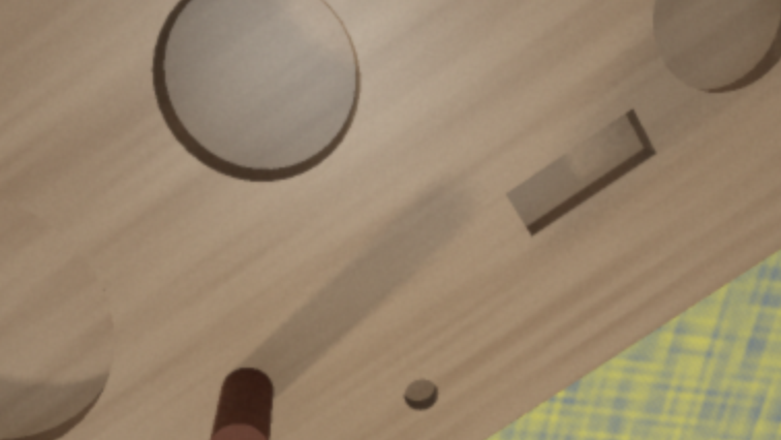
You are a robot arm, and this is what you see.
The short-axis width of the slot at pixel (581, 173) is 0.9 centimeters.
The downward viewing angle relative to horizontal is 75°.
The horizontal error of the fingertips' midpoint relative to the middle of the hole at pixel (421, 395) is 2.2 centimeters.
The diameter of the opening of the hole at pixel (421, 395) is 0.6 centimeters.
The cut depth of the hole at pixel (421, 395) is 0.4 centimeters.
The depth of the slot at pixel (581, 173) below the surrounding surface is 0.6 centimeters.
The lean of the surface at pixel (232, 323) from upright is 90°.
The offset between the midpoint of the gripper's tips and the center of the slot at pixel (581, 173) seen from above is 7.0 centimeters.
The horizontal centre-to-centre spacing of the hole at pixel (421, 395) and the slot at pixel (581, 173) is 4.9 centimeters.
